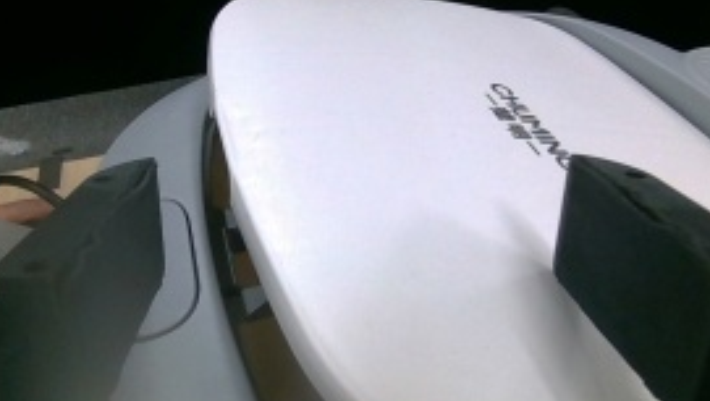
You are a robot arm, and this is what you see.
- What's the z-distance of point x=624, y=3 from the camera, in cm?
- 131.5 centimeters or so.
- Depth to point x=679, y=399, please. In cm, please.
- I'd say 7.5 centimeters.
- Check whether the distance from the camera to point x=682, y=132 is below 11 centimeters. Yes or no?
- no
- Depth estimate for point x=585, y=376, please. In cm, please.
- I'd say 9.4 centimeters.
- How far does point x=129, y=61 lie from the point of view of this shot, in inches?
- It's about 55.8 inches away.
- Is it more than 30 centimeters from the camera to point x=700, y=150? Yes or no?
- no
